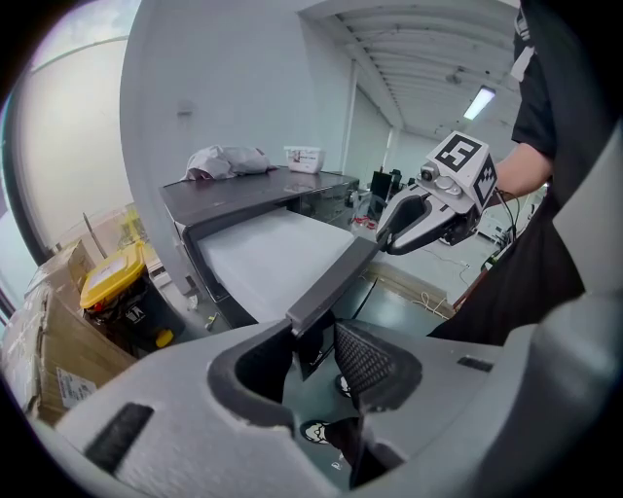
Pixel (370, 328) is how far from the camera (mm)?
87

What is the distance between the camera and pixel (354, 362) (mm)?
79

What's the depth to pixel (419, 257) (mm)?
1868

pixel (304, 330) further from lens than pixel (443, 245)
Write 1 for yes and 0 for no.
0

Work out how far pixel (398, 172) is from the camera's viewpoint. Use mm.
4274

